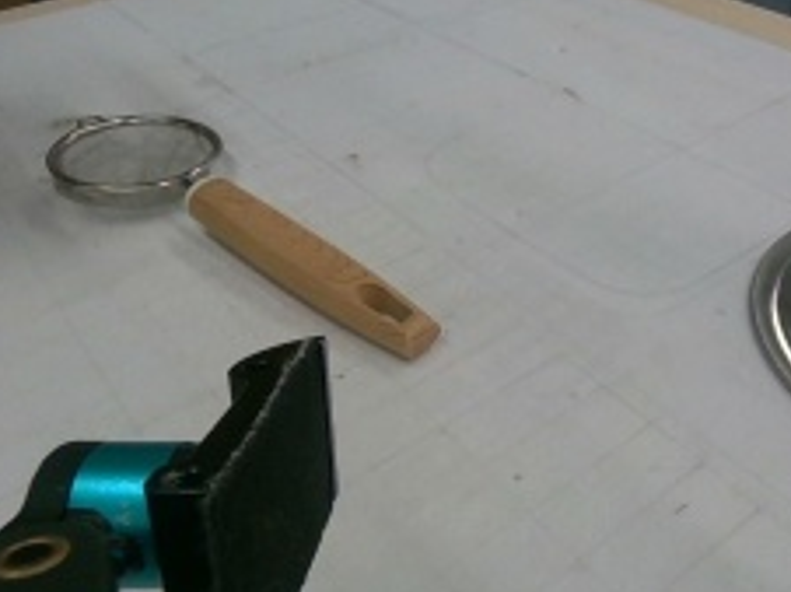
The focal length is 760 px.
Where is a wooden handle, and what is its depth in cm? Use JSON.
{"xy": [264, 236], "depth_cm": 27.0}
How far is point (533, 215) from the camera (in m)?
0.307
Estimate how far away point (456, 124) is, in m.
0.366
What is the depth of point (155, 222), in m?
0.311
